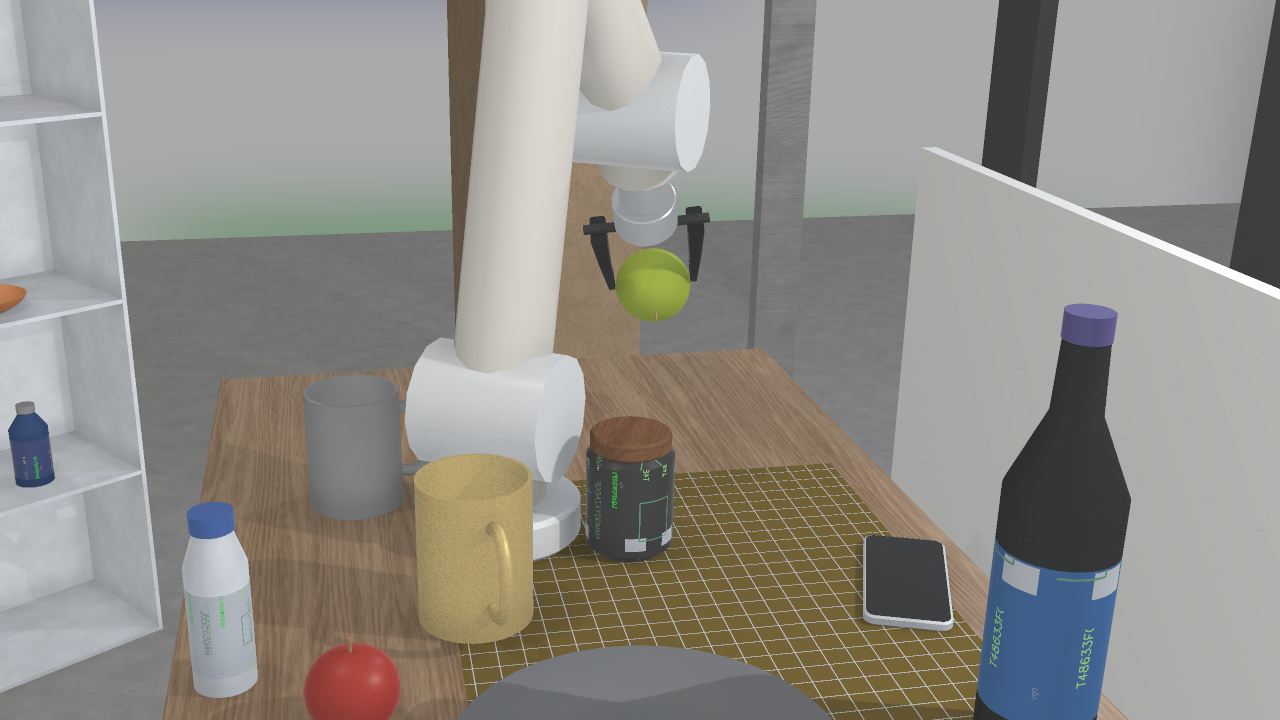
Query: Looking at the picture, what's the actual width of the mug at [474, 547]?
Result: 8.5 cm
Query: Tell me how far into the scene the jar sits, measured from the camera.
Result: 108.0 cm
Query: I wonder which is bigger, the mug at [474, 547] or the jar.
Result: the mug
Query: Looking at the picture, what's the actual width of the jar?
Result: 7.2 cm
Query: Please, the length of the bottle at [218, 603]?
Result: 13.7 cm
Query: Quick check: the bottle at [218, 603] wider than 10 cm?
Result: no
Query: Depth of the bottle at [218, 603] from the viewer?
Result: 88.8 cm
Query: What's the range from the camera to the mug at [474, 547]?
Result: 95.7 cm
